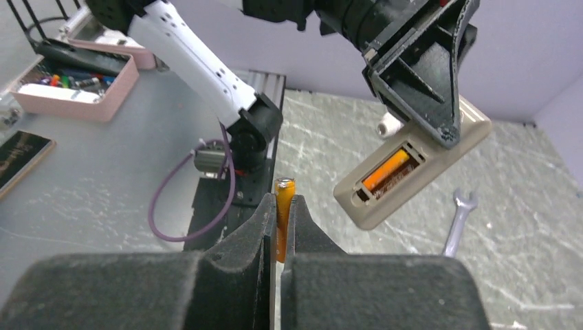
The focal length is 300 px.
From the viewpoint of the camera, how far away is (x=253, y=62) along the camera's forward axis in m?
0.757

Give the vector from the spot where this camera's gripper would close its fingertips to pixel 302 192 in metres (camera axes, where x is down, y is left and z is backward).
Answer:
(0.036, -0.017, -0.423)

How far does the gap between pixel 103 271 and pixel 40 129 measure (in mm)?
729

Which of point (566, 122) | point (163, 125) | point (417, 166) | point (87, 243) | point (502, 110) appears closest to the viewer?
point (417, 166)

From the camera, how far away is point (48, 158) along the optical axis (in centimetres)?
53.8

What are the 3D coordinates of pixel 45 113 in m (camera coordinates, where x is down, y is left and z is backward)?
(-0.102, 0.510, -0.598)

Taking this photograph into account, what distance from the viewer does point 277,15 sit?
31.1 centimetres

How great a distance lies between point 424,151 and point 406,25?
101 millimetres

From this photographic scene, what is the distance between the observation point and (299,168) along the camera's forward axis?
0.606 m

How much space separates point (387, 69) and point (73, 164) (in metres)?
0.570

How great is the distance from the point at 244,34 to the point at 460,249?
0.646 meters

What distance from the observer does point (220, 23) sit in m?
0.682

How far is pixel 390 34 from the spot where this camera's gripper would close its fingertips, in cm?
17.0

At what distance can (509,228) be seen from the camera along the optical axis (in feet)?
1.915

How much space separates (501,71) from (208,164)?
0.728 m

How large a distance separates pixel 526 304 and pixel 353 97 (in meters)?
0.566

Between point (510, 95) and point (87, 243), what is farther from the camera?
point (510, 95)

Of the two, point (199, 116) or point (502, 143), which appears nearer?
point (199, 116)

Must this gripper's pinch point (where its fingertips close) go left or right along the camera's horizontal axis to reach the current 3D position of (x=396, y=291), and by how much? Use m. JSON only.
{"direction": "right", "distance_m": 0.016}

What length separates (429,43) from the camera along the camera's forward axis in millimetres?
235

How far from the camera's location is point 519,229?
0.586 m

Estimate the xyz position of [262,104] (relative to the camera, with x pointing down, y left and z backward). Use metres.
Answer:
(-0.098, 0.056, -0.492)

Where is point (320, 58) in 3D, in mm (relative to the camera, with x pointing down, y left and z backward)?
(-260, -58, -733)

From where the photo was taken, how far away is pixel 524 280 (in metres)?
0.520

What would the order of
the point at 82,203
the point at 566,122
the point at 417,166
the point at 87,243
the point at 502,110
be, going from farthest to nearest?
the point at 502,110
the point at 566,122
the point at 82,203
the point at 87,243
the point at 417,166

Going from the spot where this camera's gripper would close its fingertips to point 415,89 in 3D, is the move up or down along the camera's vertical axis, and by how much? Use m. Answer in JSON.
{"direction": "up", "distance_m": 0.078}

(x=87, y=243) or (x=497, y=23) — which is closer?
(x=87, y=243)
